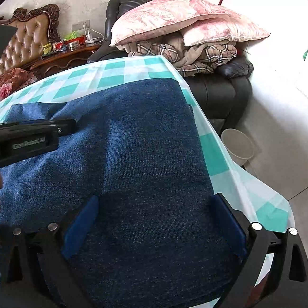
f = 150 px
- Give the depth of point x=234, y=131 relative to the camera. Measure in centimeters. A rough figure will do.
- It's roughly 81 centimeters from the lens.
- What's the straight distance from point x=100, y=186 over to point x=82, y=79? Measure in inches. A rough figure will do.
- roughly 13 inches
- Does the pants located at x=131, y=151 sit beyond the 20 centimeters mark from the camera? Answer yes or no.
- No
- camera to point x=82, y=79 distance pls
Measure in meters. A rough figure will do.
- The depth is 0.31 meters.
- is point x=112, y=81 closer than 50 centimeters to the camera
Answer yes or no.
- Yes
